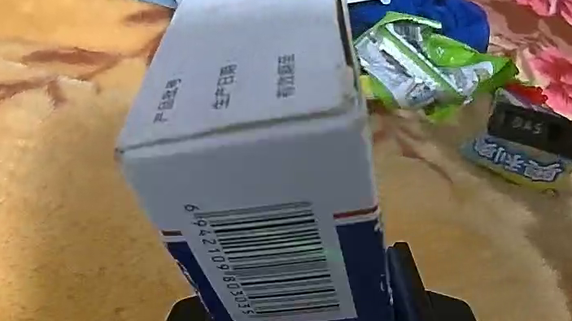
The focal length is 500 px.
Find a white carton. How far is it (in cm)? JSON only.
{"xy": [256, 132], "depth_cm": 5.6}
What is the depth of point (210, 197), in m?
0.062
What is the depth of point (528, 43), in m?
0.572
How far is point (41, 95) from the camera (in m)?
0.229
